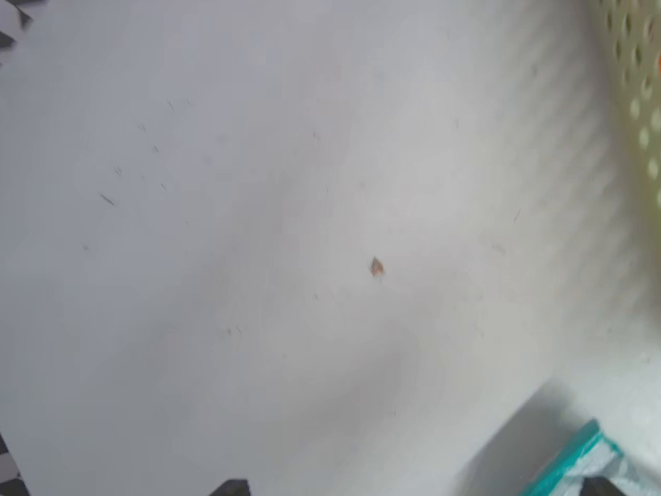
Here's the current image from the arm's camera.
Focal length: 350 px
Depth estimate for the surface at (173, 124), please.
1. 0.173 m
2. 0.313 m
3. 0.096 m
2
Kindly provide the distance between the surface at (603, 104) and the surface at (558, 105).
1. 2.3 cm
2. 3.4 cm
1
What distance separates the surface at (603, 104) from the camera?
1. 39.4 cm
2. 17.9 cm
2
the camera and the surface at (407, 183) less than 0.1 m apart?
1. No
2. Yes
1
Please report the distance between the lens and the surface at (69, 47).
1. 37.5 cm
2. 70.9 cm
1
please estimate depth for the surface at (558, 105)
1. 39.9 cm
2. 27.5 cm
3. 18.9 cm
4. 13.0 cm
3
